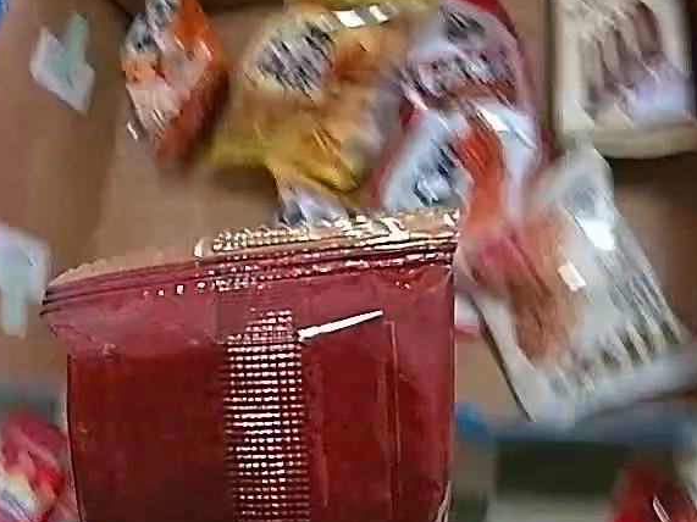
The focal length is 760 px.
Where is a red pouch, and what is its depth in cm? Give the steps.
Position in the image: (259, 390)
Edge pixels: (83, 515), (448, 465)
Size in the image = sqrt((448 - 83)^2 + (515 - 465)^2) = 368 px
True size: about 5.5 cm
Depth = focal length * true size / size in the image = 760 * 5.5 / 368 = 11.4 cm
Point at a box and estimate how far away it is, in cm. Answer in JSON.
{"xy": [55, 187], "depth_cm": 34.8}
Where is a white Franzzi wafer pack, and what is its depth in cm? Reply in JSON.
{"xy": [584, 331], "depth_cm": 26.1}
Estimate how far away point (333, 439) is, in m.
0.11
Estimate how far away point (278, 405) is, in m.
0.11
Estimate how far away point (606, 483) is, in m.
0.26
